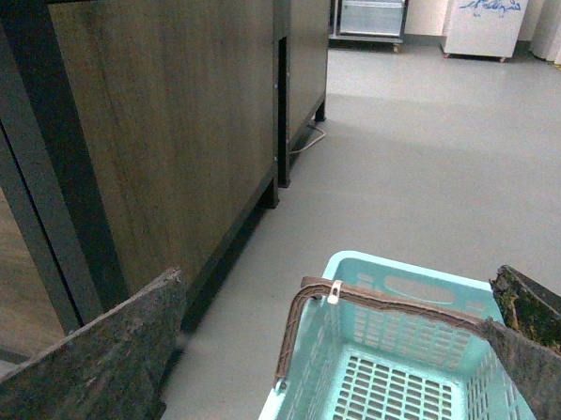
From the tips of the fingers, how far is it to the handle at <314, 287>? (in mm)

Approximately 292 millimetres

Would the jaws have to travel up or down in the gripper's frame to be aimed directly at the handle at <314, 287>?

Down

